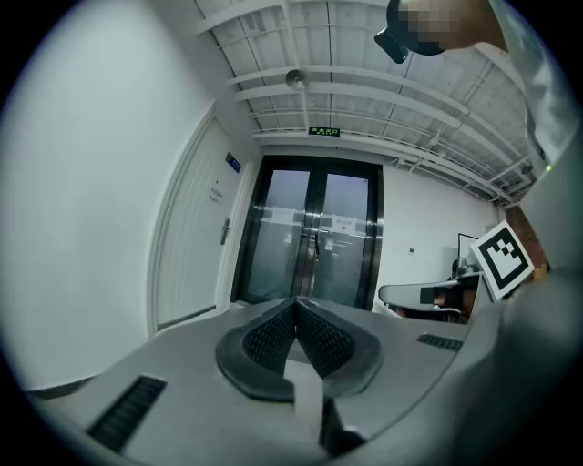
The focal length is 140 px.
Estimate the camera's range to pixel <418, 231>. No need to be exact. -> 148 cm
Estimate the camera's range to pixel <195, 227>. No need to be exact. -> 113 cm
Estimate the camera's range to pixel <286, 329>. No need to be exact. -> 9 cm
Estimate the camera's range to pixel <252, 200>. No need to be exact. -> 198 cm
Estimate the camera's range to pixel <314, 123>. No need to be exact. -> 154 cm
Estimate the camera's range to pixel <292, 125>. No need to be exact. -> 161 cm
